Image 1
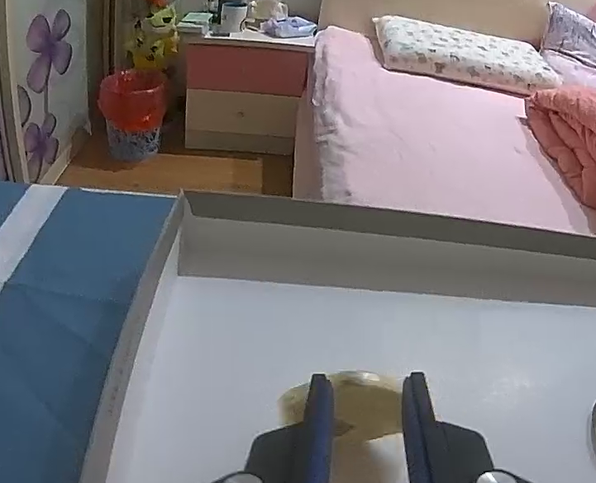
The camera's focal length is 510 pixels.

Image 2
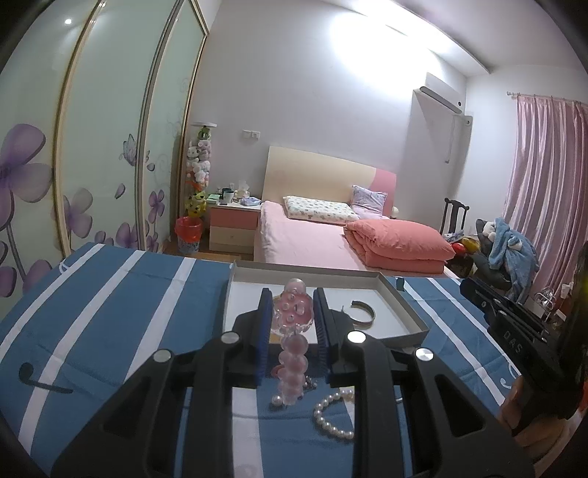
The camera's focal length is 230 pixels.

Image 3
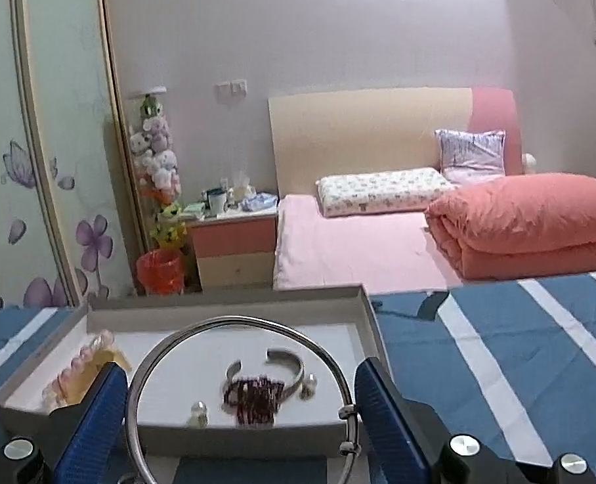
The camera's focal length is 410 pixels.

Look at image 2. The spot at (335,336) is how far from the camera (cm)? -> Close to 7.9 centimeters.
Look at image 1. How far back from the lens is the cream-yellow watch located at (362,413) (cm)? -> The camera is 16.4 centimeters from the cream-yellow watch located at (362,413).
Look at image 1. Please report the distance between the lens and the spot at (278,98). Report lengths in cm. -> Maybe 180.5 centimeters.
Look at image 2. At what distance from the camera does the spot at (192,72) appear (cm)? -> Close to 159.3 centimeters.
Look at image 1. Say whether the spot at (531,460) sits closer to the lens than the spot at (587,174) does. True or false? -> true
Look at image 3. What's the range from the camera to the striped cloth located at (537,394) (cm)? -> 27.4 centimeters or so.
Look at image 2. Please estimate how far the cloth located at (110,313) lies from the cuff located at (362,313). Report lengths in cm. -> My estimate is 44.0 centimeters.
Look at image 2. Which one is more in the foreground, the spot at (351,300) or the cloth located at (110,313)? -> The cloth located at (110,313), by the look of it.
